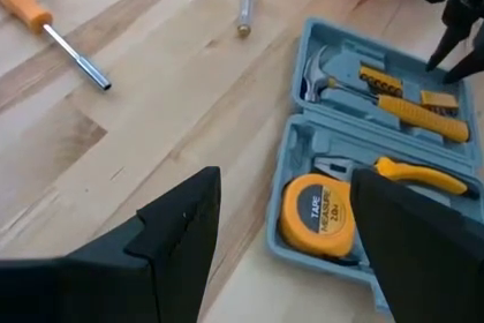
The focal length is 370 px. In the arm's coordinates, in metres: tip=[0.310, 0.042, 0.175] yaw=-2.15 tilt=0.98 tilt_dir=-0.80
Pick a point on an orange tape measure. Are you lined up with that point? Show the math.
Orange tape measure: pixel (319, 218)
Spot straight below the gripper: (190, 289)
Offset right in the image ≈ 0.087 m
Offset up in the image ≈ 0.050 m
Image right, in the arm's axes = (cos(yaw), sin(yaw)) = (cos(-2.15), sin(-2.15)) = (-0.547, -0.837)
Image up, in the arm's axes = (-sin(yaw), cos(yaw)) = (0.837, -0.547)
Move = offset right × image right + offset up × image up = 0.087 × (-0.547, -0.837) + 0.050 × (0.837, -0.547) = (-0.006, -0.100) m
New position = tip + move = (0.310, 0.042) + (-0.006, -0.100) = (0.304, -0.058) m
Distance to move = √((-0.006)² + (-0.100)²) = 0.100 m
Lined up (within 0.02 m)? 0.100 ≥ 0.02, so no
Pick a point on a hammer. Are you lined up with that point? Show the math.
Hammer: pixel (383, 97)
Spot straight below the gripper: (190, 289)
Offset right in the image ≈ 0.167 m
Offset up in the image ≈ 0.180 m
Image right, in the arm's axes = (cos(yaw), sin(yaw)) = (cos(-2.15), sin(-2.15)) = (-0.547, -0.837)
Image up, in the arm's axes = (-sin(yaw), cos(yaw)) = (0.837, -0.547)
Move = offset right × image right + offset up × image up = 0.167 × (-0.547, -0.837) + 0.180 × (0.837, -0.547) = (0.059, -0.238) m
New position = tip + move = (0.310, 0.042) + (0.059, -0.238) = (0.369, -0.196) m
Distance to move = √(0.059² + (-0.238)²) = 0.245 m
Lined up (within 0.02 m)? 0.245 ≥ 0.02, so no
